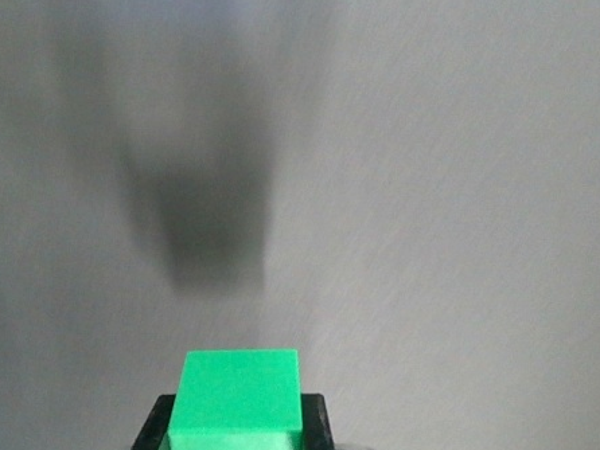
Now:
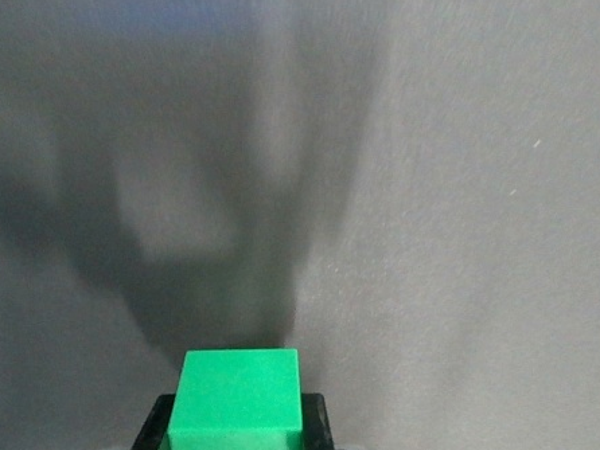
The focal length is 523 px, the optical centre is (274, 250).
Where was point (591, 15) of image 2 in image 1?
[350, 329]
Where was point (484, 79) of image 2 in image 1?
hidden
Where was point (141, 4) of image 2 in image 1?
[71, 345]
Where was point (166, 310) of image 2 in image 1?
out of view
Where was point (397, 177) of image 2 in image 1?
hidden
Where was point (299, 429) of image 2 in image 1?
on the gripper
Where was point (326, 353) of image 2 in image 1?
out of view
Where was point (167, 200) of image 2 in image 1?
[102, 437]
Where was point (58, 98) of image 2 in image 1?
[27, 391]
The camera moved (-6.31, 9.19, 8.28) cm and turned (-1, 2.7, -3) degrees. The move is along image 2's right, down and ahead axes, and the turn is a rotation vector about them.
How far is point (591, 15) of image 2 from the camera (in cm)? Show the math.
In image 1: (350, 329)
Lens distortion: small
Without the rotation = (350, 329) rotated by (1, -2.7, 3) degrees = (321, 322)
Shift in y = 322 - 15 = 307 px
Pixels from centre = 322 - 250 = 72 px
Depth = (focal length * move down - pixels from centre * move ahead) / shift = (523 * 9.19 - 72 * 8.28) / 307 = (4806.37 - 596.16) / 307 = 4210.21 / 307 = 13.7 cm
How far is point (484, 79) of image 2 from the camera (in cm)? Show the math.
In image 1: hidden, so can't triangulate
Estimated depth ≈ 14.1 cm
